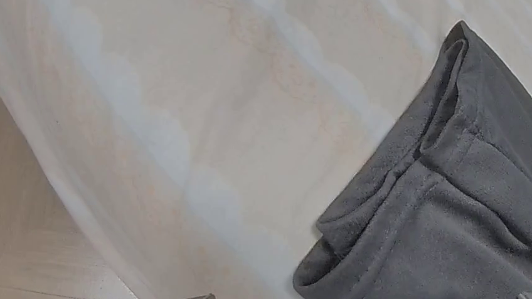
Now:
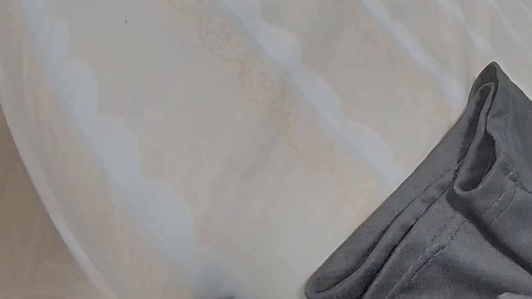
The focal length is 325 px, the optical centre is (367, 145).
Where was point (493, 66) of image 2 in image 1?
[461, 25]
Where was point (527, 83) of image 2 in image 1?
[497, 41]
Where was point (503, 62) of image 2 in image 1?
[473, 21]
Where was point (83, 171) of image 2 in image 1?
[86, 106]
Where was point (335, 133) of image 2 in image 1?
[315, 72]
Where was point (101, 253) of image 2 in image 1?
[102, 183]
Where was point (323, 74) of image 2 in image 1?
[305, 21]
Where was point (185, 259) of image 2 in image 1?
[182, 177]
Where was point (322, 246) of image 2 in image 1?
[304, 167]
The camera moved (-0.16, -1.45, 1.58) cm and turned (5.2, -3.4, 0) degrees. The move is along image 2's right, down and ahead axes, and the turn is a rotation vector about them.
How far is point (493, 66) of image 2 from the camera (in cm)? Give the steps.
Match in image 1: (461, 25)
Lens distortion: too large to triangulate
Estimated depth ~ 18.6 cm
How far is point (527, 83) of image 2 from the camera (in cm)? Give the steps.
Match in image 1: (497, 41)
Lens distortion: too large to triangulate
Estimated depth ~ 24.0 cm
